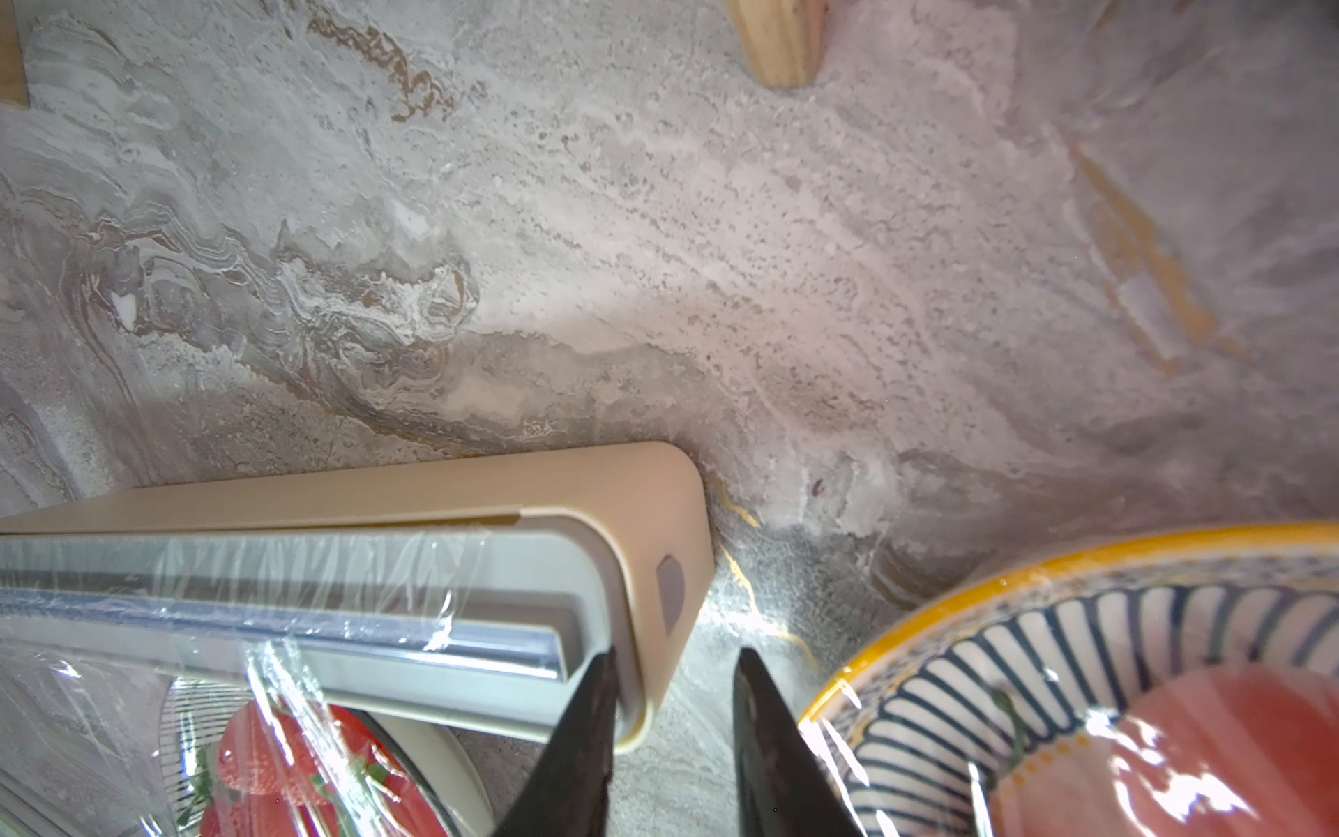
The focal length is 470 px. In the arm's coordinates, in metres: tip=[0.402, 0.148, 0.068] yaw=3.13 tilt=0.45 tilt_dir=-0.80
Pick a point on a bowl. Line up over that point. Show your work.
Bowl: at (1015, 581)
Spot straight below the gripper: (731, 554)
Offset right in the picture ~ 0.062 m
Offset up in the picture ~ 0.021 m, after correcting for the viewing angle (in raw pixels, the point is below the landing spot)
Picture right, in the arm's axes = (cos(yaw), sin(yaw)) = (cos(3.13), sin(3.13)) = (-1.000, 0.012)
Picture up, in the arm's axes = (-sin(yaw), cos(yaw)) = (-0.012, -1.000)
Move = offset right * picture right + offset up * picture up = 0.062 * (-1.000, 0.012) + 0.021 * (-0.012, -1.000) = (-0.062, -0.020) m
Target = tip + move = (0.402, 0.148) + (-0.062, -0.020) = (0.340, 0.128) m
Distance to move = sqrt((-0.062)**2 + (-0.020)**2) = 0.065 m
Lined up before the move (within 0.02 m)? 0.065 >= 0.02, so no
